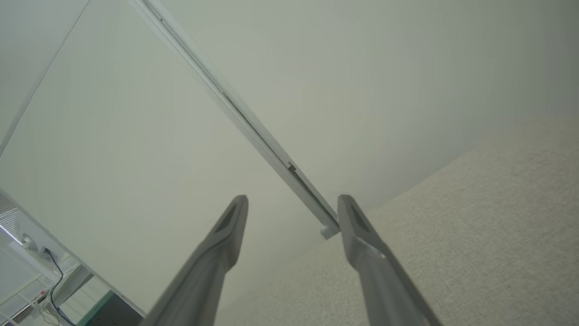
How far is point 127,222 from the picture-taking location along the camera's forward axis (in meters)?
0.861

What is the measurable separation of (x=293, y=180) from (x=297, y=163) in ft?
0.197

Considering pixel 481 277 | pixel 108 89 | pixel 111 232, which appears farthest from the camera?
pixel 111 232

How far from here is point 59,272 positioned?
1303 millimetres

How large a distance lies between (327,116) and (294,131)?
4.35 inches

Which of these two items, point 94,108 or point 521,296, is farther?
point 94,108

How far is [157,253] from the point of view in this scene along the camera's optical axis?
0.905 metres

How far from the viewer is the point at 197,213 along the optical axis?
2.693 feet

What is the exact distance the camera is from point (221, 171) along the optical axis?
2.476ft

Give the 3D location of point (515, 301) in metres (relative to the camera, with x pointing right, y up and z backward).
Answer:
(0.189, -0.101, -0.178)

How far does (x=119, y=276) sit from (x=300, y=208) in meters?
0.877

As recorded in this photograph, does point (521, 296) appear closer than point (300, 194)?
Yes

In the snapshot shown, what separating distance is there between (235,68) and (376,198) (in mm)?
592

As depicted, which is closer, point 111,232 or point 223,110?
point 223,110

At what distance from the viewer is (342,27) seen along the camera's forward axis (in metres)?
0.583

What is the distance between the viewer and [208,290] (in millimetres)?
67

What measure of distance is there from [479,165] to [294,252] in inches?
25.59

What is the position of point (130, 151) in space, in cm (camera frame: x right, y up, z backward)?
(-54.3, 10.3, -75.1)

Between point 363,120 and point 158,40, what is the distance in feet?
2.060

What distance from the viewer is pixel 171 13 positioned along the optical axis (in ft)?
1.973

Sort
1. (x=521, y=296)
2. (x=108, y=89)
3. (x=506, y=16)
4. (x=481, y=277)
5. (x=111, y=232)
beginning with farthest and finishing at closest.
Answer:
1. (x=111, y=232)
2. (x=108, y=89)
3. (x=506, y=16)
4. (x=481, y=277)
5. (x=521, y=296)

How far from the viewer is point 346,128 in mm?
672

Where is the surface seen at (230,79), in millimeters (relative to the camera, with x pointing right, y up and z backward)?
(-177, 297, -654)
